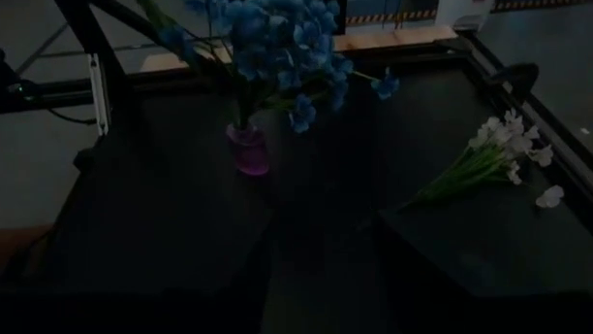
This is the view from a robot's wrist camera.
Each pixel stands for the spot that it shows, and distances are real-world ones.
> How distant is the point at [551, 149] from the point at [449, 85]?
226 mm.
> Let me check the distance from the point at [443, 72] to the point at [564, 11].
2970 mm.
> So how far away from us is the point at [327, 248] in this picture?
404 mm.
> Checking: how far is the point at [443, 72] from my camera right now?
654 mm.
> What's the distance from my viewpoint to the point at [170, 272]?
395 mm.
